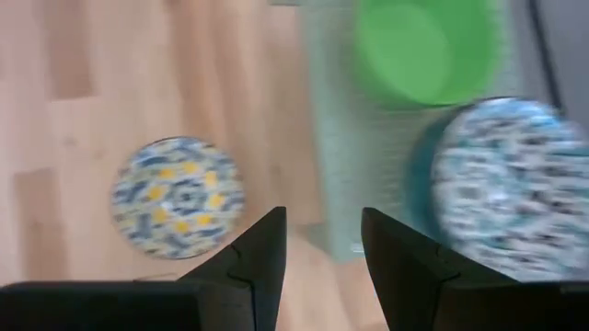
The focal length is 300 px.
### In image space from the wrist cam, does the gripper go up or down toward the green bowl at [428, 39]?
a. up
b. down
a. up

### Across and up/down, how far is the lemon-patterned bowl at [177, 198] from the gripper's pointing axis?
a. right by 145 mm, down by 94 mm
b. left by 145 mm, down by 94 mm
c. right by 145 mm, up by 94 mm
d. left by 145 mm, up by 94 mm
b. left by 145 mm, down by 94 mm

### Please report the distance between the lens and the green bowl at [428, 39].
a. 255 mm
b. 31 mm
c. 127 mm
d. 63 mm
a. 255 mm

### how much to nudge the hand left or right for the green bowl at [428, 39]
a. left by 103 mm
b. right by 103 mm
b. right by 103 mm

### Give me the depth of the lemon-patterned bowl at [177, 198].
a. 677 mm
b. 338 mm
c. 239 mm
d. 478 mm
b. 338 mm

